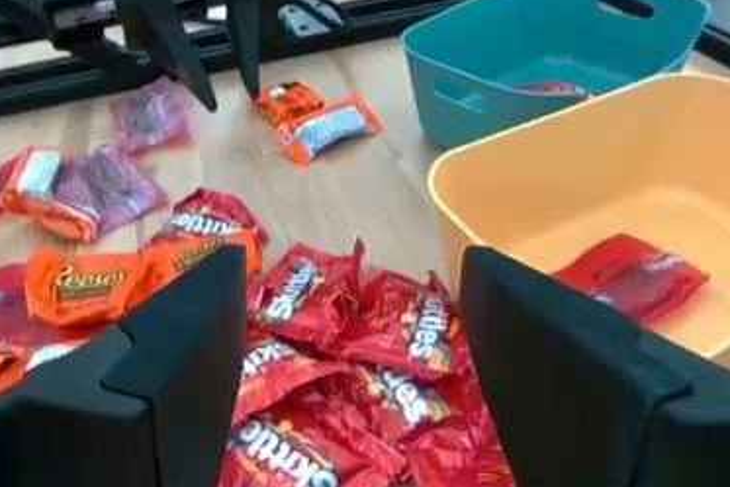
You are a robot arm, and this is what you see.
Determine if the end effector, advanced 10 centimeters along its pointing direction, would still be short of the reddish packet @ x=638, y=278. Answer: Yes
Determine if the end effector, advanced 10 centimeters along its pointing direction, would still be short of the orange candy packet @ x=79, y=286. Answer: Yes
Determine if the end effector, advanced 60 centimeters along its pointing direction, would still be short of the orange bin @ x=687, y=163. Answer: No
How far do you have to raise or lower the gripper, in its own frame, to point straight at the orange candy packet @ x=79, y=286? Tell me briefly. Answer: 14.8 centimeters down in the tool frame.
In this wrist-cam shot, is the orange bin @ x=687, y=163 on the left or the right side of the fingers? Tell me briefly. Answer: From what I can see, right.
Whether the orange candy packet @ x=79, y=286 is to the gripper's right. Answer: No
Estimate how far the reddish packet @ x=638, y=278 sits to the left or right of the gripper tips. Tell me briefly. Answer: Around 17.1 centimeters to the right.
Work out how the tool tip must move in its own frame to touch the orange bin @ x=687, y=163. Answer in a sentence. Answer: Go 22.9 centimeters to the right, 8.4 centimeters down and 26.6 centimeters forward.
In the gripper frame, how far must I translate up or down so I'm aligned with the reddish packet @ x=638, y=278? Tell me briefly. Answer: Approximately 12.3 centimeters down.
